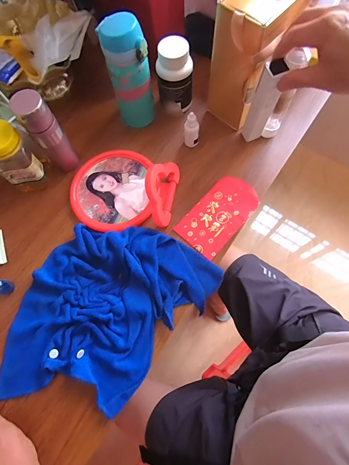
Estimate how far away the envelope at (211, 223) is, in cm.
44.6
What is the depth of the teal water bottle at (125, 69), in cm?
43.6
